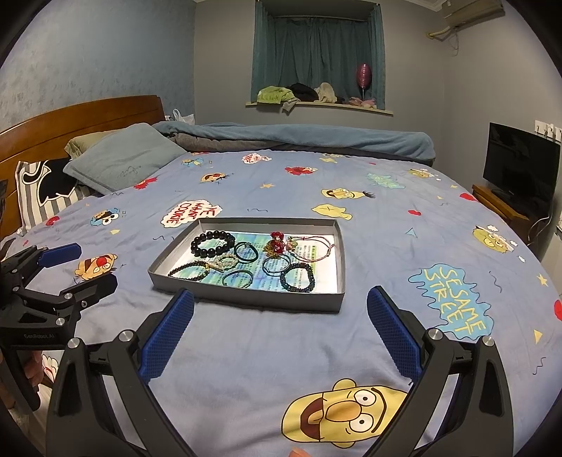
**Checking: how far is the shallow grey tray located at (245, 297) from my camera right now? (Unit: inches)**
10.5

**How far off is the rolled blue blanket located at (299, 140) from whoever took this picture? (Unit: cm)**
116.2

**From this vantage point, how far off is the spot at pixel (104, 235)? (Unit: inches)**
17.3

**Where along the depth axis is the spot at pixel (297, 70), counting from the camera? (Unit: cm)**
225.2

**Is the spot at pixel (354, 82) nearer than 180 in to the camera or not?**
yes

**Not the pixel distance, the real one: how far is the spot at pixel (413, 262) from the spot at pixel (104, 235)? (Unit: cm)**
71.6

